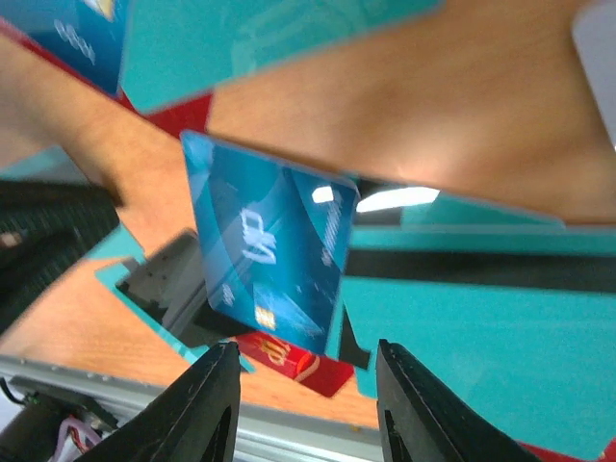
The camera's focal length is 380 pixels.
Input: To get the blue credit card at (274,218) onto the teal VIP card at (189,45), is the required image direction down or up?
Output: up
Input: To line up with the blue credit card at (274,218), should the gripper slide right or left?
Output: left
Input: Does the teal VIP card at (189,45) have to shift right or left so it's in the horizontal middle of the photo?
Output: right
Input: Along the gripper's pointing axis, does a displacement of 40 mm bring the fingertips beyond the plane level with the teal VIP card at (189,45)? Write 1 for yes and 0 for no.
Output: 1
